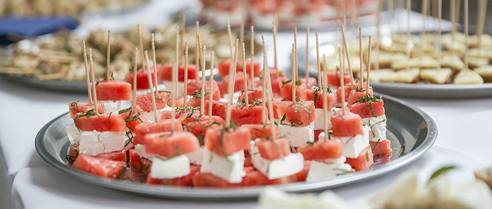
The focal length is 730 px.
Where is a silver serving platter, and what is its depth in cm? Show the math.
Position in the image: (399, 130)
Edges: (44, 160), (435, 139)
Apparent size = sqrt((435 - 44)**2 + (160 - 139)**2) = 392 px
True size ~ 30.8 cm
Depth = focal length * true size / apparent size = 730 * 30.8 / 392 = 57.4 cm
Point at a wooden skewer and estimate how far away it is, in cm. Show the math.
Position in the image: (175, 80)
Edges: (172, 132), (177, 25)
Apparent size = sqrt((177 - 172)**2 + (132 - 25)**2) = 107 px
True size ~ 7.5 cm
Depth = focal length * true size / apparent size = 730 * 7.5 / 107 = 51.2 cm
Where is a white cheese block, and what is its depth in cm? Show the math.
Position in the image: (276, 164)
Edges: (251, 159), (302, 168)
Apparent size = sqrt((302 - 251)**2 + (168 - 159)**2) = 52 px
True size ~ 3.7 cm
Depth = focal length * true size / apparent size = 730 * 3.7 / 52 = 51.9 cm
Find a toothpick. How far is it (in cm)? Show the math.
Position in the image: (231, 86)
Edges: (227, 127), (237, 39)
Apparent size = sqrt((237 - 227)**2 + (127 - 39)**2) = 89 px
True size ~ 6.9 cm
Depth = focal length * true size / apparent size = 730 * 6.9 / 89 = 56.6 cm
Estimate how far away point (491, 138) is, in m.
0.618
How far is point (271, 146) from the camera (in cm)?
51.4
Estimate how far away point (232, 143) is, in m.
0.510
